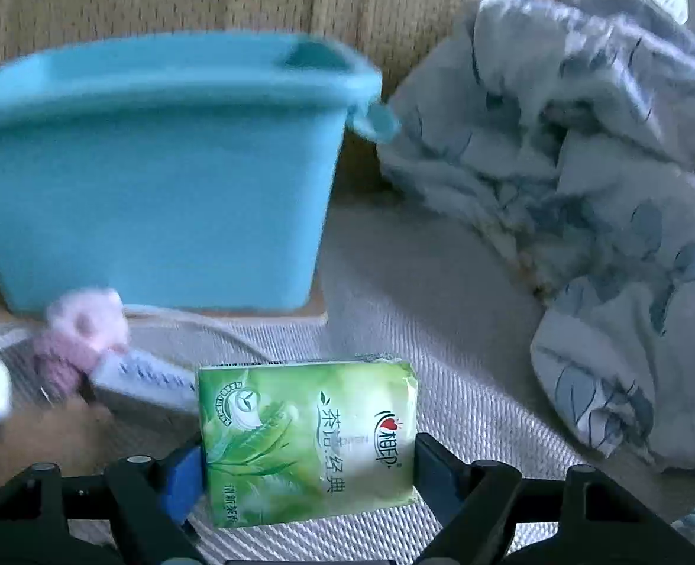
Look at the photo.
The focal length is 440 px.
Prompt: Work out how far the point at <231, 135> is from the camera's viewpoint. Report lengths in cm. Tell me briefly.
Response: Measured from the camera, the point at <231, 135> is 19.6 cm away.

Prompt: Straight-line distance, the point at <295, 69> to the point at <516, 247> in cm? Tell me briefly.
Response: The distance of the point at <295, 69> from the point at <516, 247> is about 22.3 cm.

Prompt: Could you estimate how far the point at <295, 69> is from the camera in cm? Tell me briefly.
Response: The range from the camera to the point at <295, 69> is 32.2 cm.

